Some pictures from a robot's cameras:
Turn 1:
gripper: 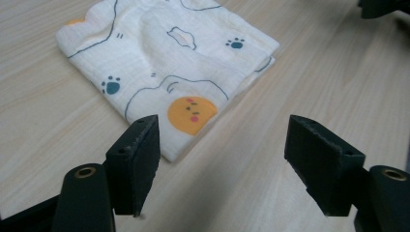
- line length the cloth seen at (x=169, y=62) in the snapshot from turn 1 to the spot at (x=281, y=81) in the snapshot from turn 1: 103 mm
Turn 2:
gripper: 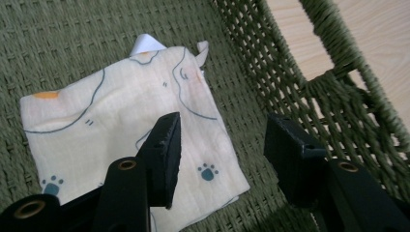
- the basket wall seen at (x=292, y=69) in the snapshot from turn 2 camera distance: 174 mm
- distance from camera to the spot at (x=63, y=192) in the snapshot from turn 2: 150 mm
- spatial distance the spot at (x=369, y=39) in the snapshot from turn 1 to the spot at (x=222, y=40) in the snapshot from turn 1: 189 mm
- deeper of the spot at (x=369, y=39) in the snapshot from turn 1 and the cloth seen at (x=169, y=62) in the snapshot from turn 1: the spot at (x=369, y=39) in the snapshot from turn 1
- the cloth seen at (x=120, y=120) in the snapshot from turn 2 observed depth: 174 mm
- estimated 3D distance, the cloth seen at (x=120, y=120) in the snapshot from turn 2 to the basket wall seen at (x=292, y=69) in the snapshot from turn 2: 150 mm
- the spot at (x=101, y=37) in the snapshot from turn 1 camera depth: 172 mm
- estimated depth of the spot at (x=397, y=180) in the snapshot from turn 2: 130 mm
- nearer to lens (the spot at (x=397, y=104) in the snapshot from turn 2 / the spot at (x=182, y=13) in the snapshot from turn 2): the spot at (x=182, y=13) in the snapshot from turn 2
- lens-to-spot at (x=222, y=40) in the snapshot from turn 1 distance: 197 mm
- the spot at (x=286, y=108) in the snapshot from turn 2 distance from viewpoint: 198 mm
